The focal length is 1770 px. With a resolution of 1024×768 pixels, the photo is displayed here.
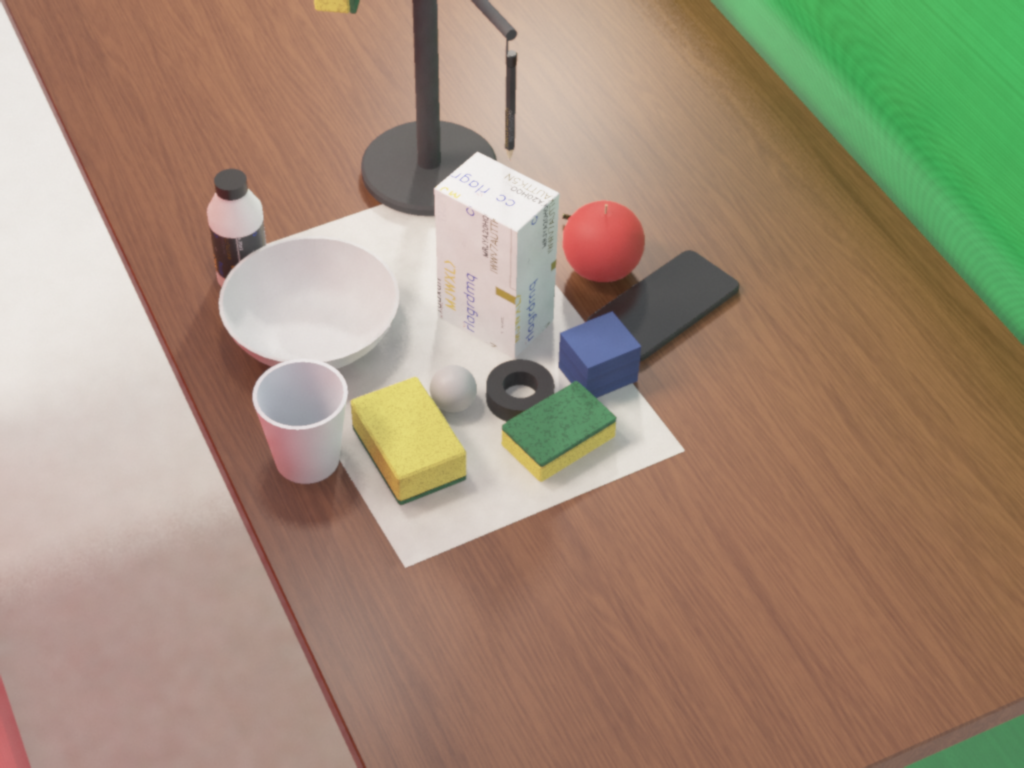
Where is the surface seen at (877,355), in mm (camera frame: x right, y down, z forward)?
(342, -27, 1658)

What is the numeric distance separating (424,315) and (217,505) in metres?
1.111

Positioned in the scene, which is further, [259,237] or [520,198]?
[259,237]

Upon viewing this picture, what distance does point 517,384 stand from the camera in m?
1.625

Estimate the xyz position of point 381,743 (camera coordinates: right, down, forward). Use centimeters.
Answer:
(-10.1, 27.9, 137.4)

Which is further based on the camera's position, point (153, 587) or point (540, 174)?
point (153, 587)

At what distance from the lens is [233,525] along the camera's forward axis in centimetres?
267.7

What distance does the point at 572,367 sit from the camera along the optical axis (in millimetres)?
1610

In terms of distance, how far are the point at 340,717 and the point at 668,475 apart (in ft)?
1.204

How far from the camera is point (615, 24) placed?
6.543ft

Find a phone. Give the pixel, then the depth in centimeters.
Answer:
[671, 300], 169.0 centimeters

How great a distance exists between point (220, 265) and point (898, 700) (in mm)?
740

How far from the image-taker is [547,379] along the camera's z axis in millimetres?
1605

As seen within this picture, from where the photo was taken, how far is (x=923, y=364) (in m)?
1.651

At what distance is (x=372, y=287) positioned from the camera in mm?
1672

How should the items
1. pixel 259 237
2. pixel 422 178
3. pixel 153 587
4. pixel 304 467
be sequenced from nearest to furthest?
pixel 304 467
pixel 259 237
pixel 422 178
pixel 153 587

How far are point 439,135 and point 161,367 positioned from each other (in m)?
1.239

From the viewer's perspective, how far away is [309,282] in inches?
66.59

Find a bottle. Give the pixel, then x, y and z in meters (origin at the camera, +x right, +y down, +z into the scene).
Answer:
(234,222), at (-0.256, -0.149, 1.635)
